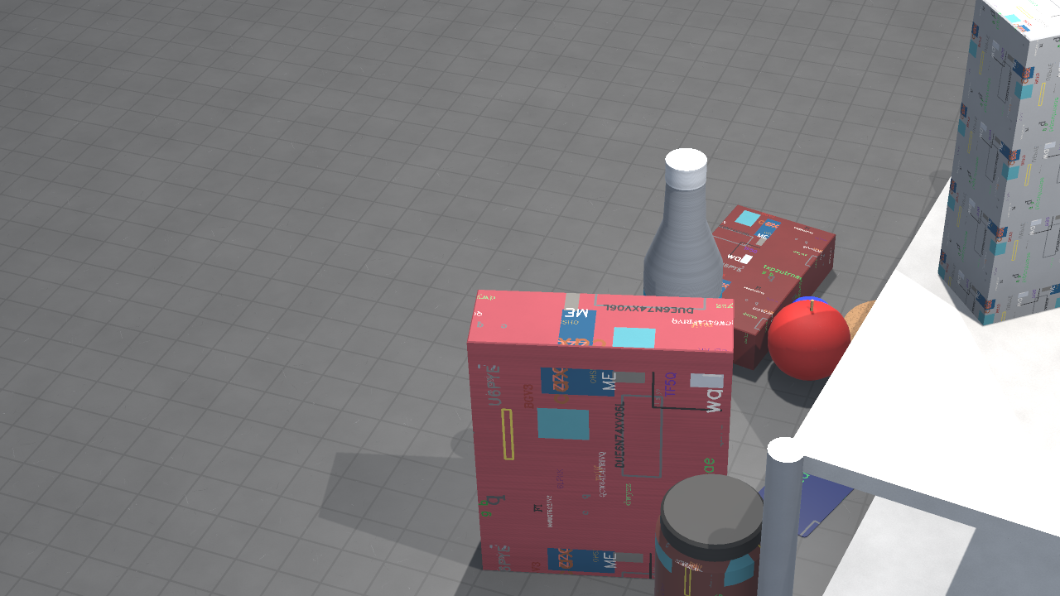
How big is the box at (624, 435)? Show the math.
True size ≈ 17.1 cm
Edges: (473, 430), (728, 440)
Size in the image = √((728 - 473)² + (440 - 430)²) = 255 px
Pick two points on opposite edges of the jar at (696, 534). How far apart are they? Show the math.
True size ≈ 6.7 cm
Edges: (655, 534), (760, 536)
Size in the image = √((760 - 655)² + (536 - 534)²) = 105 px
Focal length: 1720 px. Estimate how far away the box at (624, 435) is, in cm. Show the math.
Distance from the camera = focal length · true size / size in the image = 1720 · 17.1 / 255 = 115.3 cm
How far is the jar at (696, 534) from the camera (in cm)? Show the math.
Distance from the camera = focal length · true size / size in the image = 1720 · 6.7 / 105 = 109.8 cm
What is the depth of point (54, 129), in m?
1.746
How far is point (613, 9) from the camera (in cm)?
190.9
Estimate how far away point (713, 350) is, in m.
1.097
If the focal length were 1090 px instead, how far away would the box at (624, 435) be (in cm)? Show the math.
Distance from the camera = focal length · true size / size in the image = 1090 · 17.1 / 255 = 73.1 cm
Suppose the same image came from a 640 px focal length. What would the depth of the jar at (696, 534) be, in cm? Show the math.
Distance from the camera = focal length · true size / size in the image = 640 · 6.7 / 105 = 40.8 cm
